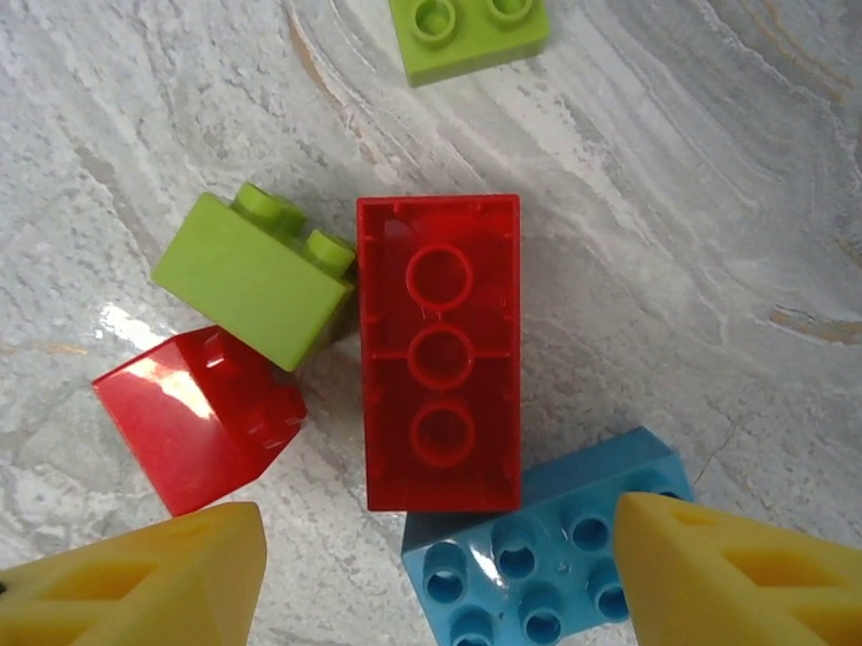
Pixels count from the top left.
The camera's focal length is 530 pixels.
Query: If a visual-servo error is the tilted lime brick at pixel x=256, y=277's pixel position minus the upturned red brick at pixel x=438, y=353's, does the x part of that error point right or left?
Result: left
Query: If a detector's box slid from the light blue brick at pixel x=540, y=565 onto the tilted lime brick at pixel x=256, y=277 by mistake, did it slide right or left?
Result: left
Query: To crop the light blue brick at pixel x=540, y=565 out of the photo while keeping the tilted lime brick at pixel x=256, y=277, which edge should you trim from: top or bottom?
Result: bottom
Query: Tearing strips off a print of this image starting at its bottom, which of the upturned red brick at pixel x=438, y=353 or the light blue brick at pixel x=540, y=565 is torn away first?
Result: the light blue brick
